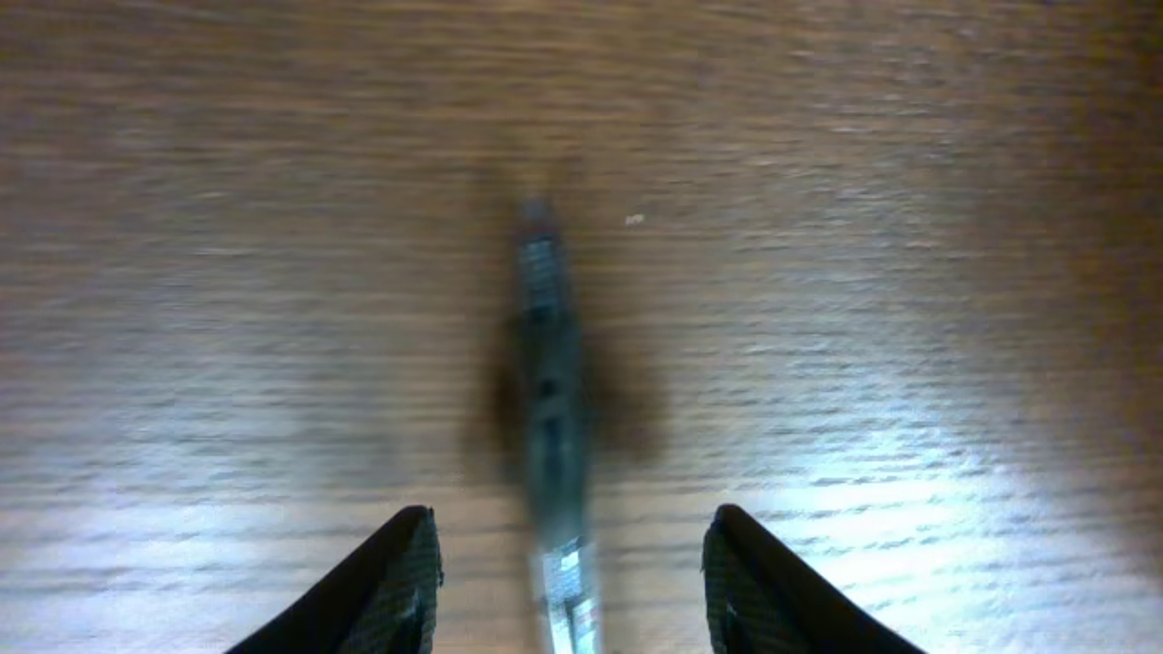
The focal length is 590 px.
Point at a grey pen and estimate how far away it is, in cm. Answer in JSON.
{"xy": [558, 416], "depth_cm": 9.6}
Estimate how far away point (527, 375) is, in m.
0.096
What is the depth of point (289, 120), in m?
0.085
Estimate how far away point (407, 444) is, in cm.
10.3
